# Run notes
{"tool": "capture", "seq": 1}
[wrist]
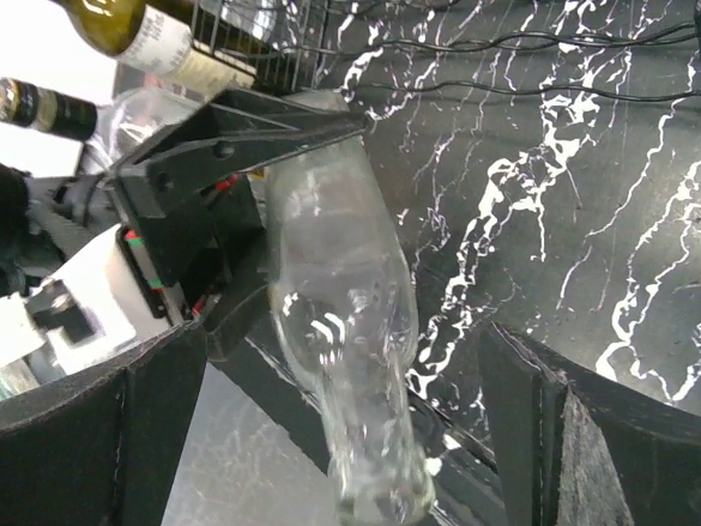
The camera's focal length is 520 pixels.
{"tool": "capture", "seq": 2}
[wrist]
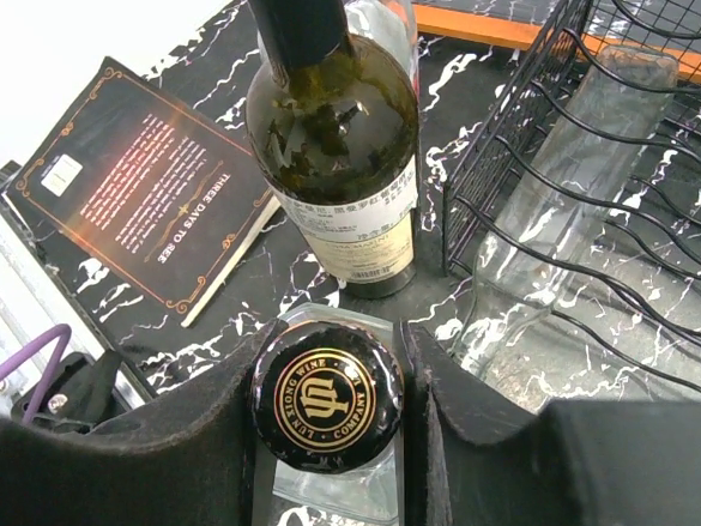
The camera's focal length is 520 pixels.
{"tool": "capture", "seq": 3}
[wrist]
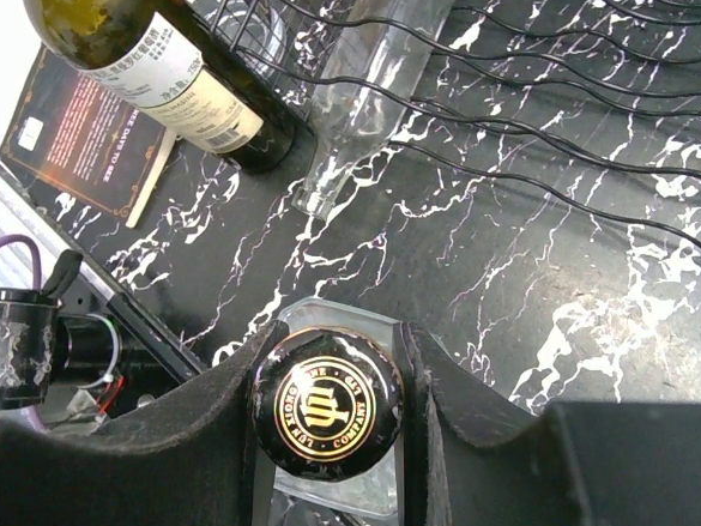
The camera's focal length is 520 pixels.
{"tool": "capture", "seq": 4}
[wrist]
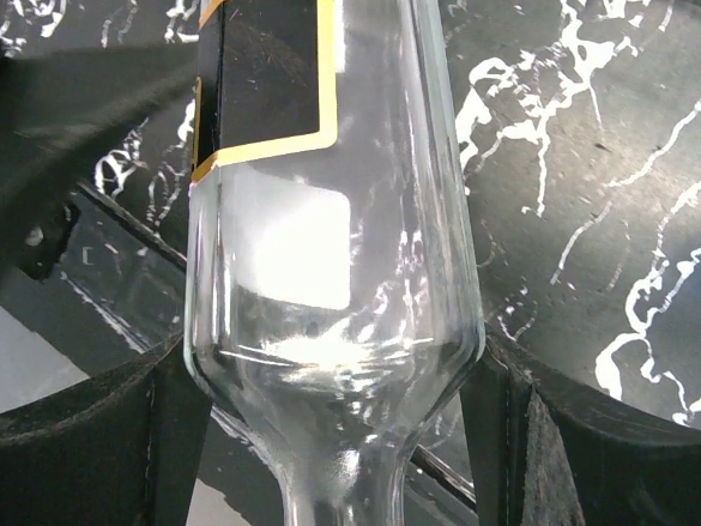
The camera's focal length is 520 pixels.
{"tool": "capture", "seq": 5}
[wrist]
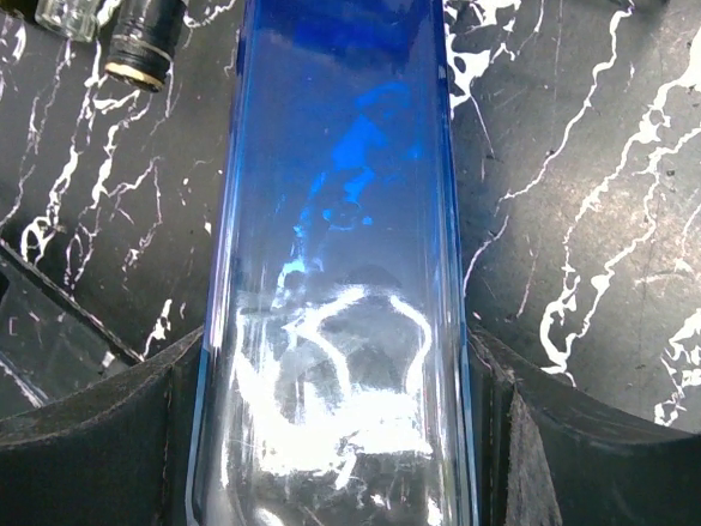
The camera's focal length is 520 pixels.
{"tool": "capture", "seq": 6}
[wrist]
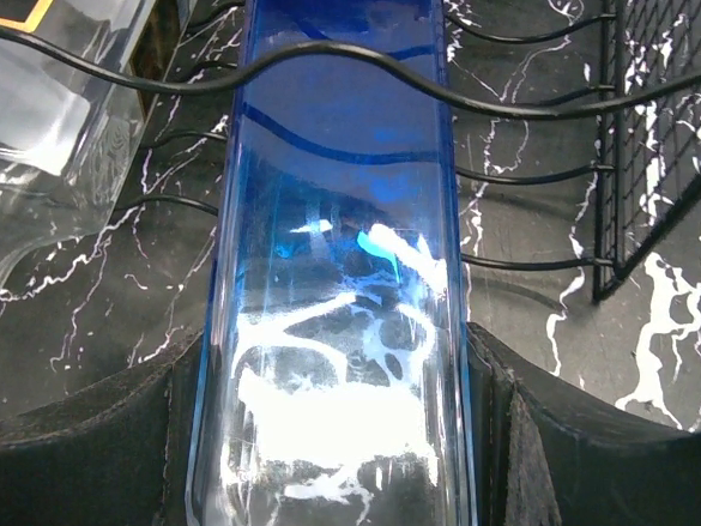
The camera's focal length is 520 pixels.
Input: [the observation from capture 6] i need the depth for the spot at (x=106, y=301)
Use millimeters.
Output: 239mm
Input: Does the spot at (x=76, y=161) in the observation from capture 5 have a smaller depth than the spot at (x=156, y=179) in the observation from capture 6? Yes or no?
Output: no
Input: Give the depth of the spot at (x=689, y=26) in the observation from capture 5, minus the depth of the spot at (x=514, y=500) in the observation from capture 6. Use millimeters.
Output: 132mm
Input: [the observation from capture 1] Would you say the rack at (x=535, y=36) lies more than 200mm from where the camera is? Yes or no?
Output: yes
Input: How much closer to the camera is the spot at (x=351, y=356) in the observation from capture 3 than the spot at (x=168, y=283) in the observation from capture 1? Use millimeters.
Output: 139mm
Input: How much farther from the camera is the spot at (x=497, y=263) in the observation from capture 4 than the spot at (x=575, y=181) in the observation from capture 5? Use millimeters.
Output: 63mm
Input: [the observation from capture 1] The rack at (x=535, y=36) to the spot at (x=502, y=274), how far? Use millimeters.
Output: 195mm
